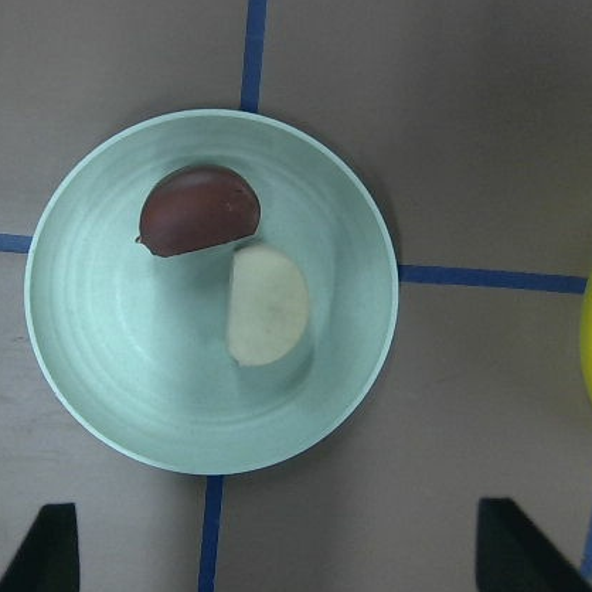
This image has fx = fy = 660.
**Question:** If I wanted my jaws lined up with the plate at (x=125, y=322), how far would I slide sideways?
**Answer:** It's 2.7 inches left.

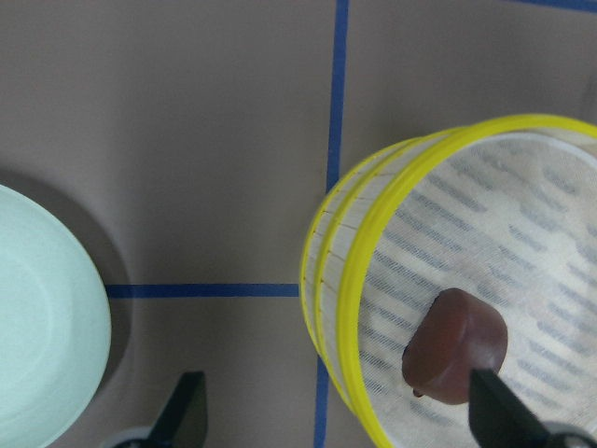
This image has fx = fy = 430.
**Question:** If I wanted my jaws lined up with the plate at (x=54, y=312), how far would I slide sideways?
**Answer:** It's 7.3 inches left.

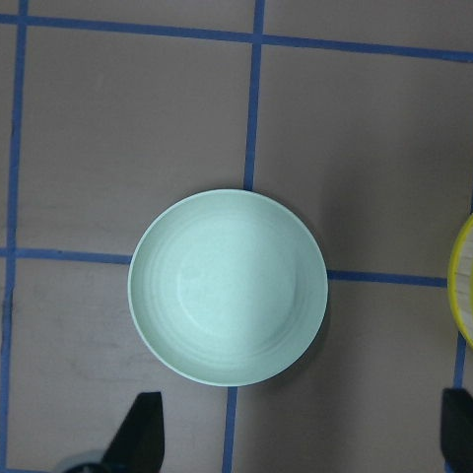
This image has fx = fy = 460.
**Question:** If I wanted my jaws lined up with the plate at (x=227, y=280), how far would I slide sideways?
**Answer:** It's 2.0 inches left.

